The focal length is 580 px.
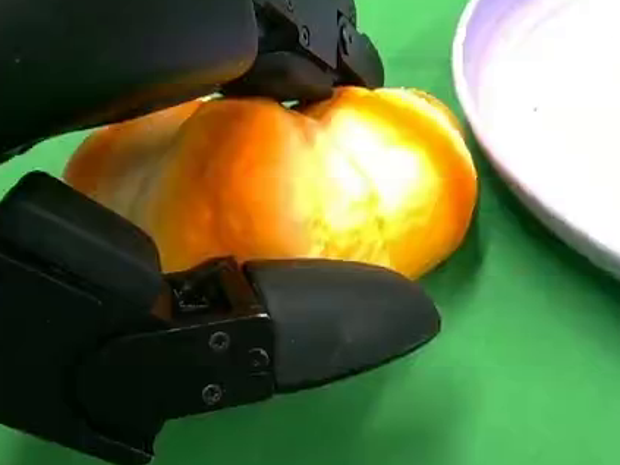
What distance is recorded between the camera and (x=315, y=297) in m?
0.092

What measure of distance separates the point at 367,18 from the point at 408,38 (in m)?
0.027

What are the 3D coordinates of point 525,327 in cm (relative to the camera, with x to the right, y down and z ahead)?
(4.8, 2.1, 13.3)

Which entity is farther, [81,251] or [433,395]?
[433,395]

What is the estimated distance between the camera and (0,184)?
0.202 meters

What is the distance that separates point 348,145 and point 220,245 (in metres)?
0.037

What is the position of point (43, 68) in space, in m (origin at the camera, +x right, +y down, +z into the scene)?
(-0.030, -0.018, 0.062)

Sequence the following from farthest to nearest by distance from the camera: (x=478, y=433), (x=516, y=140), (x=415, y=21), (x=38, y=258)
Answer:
(x=415, y=21)
(x=516, y=140)
(x=478, y=433)
(x=38, y=258)

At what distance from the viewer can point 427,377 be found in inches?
5.04

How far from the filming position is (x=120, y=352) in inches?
3.08

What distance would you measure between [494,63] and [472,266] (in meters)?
0.078

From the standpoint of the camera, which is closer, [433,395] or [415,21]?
[433,395]

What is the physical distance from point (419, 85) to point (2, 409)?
0.557ft

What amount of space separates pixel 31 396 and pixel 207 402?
25 millimetres

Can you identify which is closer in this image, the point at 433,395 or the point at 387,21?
the point at 433,395

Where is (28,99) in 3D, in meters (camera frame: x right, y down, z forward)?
(-0.031, -0.015, 0.062)

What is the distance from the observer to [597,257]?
131 millimetres

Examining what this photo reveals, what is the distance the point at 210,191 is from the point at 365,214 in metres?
0.033

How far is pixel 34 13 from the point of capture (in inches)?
2.37

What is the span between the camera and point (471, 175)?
0.138 metres

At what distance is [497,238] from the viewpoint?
0.152 m

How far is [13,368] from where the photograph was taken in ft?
0.248

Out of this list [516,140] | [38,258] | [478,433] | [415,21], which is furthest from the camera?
[415,21]
